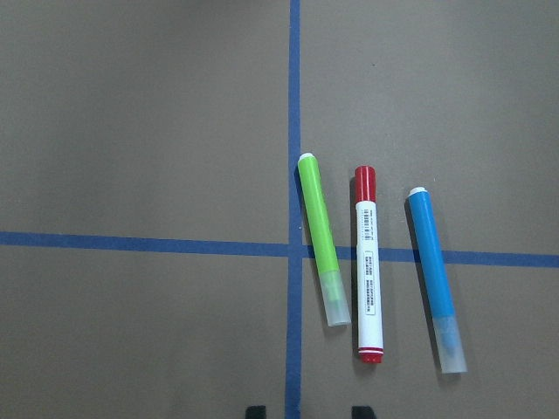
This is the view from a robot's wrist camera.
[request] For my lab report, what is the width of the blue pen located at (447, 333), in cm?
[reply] 1.4 cm
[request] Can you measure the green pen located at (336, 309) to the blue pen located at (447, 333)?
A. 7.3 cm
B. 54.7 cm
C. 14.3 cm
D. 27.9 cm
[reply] A.
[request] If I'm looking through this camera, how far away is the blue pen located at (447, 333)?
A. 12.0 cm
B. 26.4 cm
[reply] B.
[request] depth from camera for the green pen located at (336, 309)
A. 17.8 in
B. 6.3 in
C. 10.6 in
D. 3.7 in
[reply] C.
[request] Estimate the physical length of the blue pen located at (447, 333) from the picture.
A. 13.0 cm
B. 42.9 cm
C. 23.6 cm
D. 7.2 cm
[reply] A.
